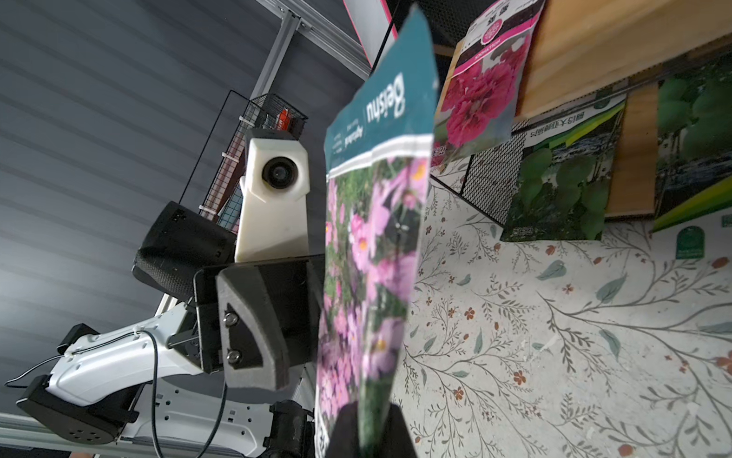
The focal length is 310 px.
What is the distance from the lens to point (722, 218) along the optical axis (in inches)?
9.24

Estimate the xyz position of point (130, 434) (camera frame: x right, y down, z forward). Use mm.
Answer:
(-320, 262, 423)

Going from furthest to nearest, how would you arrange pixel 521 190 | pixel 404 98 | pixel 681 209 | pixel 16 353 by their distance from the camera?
pixel 16 353 → pixel 521 190 → pixel 681 209 → pixel 404 98

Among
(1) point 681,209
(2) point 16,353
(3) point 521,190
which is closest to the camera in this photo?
(1) point 681,209

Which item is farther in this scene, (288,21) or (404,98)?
(288,21)

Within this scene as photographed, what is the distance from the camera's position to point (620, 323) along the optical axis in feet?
0.88

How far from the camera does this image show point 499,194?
46.2cm

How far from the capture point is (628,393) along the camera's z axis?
0.797 ft

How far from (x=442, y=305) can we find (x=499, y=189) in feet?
0.61

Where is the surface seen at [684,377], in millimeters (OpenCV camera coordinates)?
(235, 102, 219)

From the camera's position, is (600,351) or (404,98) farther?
(600,351)

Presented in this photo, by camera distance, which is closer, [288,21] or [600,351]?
[600,351]

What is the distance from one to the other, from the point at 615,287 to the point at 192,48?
85.9 cm

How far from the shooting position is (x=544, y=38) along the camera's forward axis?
0.24 metres

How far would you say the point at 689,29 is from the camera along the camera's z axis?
15.0cm

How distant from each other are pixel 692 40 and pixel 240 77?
79.4 centimetres

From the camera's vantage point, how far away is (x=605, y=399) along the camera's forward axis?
0.836 feet

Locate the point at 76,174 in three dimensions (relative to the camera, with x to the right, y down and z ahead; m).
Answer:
(-0.579, -0.101, 0.647)

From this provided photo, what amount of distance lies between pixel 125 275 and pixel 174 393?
1.179 feet

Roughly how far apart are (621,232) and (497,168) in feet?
0.70

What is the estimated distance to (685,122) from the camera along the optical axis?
0.881ft

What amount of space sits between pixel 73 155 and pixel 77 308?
0.29 m

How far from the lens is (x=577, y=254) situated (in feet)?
1.07
